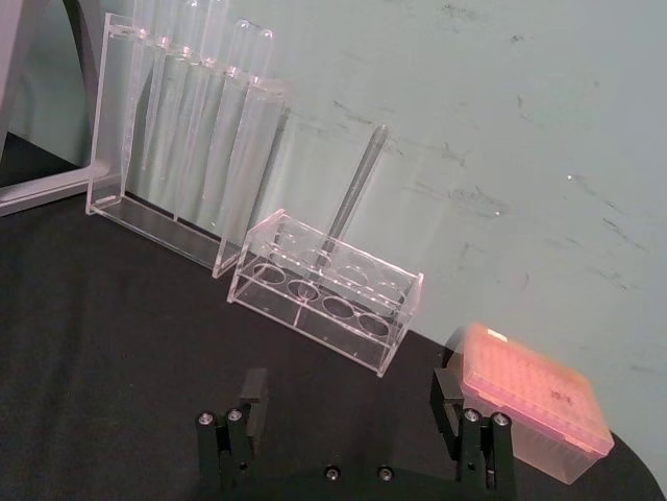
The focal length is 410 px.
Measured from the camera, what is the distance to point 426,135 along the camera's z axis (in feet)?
1.195

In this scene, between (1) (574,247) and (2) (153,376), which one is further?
(1) (574,247)

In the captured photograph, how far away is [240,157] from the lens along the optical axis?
413 millimetres

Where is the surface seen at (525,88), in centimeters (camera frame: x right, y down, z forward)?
(15.7, -13.1, 32.8)

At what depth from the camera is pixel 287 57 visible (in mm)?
377

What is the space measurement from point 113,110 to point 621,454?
579mm

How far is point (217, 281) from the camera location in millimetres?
391

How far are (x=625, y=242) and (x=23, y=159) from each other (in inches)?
24.42

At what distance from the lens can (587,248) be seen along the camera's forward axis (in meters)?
0.359

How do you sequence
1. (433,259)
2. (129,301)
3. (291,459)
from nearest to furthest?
(291,459)
(129,301)
(433,259)

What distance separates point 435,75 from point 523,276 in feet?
0.653

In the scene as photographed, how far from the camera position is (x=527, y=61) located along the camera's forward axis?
0.321 meters

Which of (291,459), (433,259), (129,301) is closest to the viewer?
(291,459)

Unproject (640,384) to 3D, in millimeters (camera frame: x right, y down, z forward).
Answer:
(297, 129, 391)

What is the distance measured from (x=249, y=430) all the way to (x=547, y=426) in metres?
0.271

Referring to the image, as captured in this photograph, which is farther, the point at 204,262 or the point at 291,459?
the point at 204,262

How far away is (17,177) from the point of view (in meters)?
0.426

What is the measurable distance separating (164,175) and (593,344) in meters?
0.477

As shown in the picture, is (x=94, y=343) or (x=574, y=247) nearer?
(x=94, y=343)

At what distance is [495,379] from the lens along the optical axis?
328mm

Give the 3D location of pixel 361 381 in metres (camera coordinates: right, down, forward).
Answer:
(0.025, 0.110, 0.345)

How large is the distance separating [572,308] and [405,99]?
0.812 ft

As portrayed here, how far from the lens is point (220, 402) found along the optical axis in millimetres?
280
